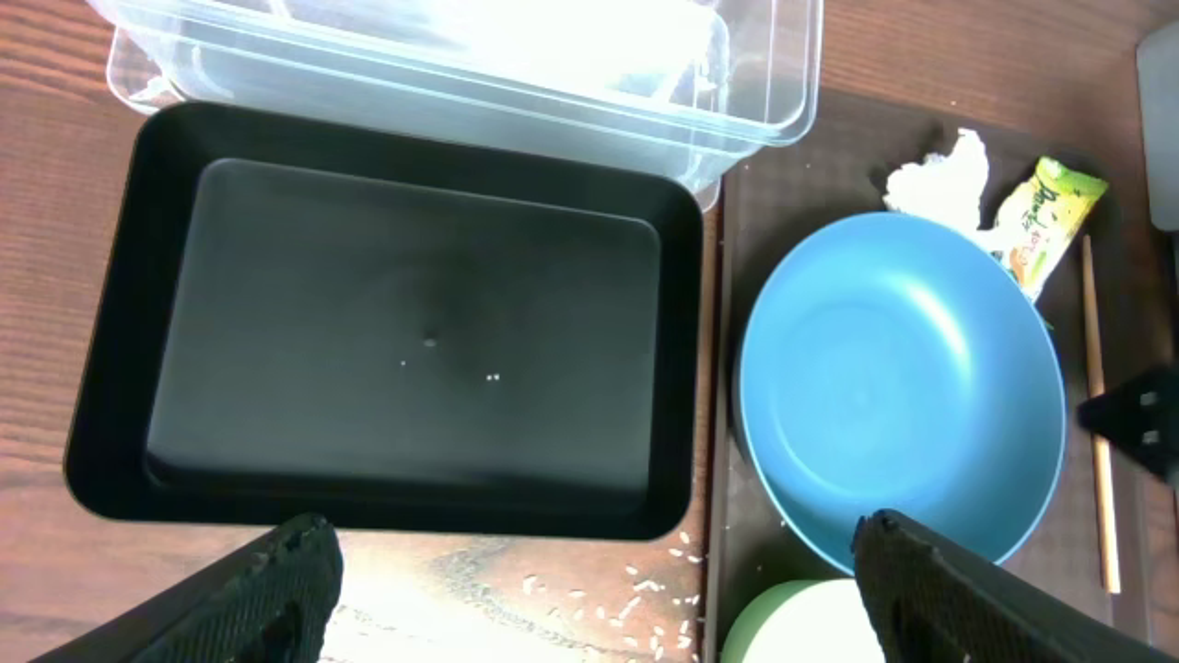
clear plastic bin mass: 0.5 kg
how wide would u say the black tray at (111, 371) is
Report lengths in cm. 19.5 centimetres
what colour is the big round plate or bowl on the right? It's light blue.
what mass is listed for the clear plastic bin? 0.5 kg
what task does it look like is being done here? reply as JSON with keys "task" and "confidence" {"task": "clearing up a table with dishes and litter on it", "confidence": "low"}
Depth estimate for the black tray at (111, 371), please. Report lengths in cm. 25.6 centimetres
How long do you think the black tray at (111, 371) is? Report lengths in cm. 27.4 centimetres
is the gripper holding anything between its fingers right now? No, the fingers are apart with nothing gripped between them.
